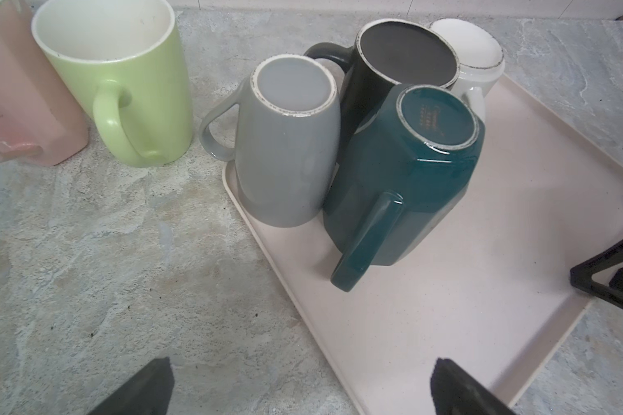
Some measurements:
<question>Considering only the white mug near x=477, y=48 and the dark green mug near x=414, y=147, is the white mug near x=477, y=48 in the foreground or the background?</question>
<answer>the background</answer>
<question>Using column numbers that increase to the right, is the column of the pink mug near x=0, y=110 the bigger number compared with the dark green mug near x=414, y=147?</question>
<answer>no</answer>
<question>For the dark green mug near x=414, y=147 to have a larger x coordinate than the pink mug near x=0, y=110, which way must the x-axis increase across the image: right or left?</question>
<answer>right</answer>
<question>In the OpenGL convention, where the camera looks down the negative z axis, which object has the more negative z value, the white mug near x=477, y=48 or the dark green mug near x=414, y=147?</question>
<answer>the white mug</answer>
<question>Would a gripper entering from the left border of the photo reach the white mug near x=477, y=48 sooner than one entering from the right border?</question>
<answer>no</answer>
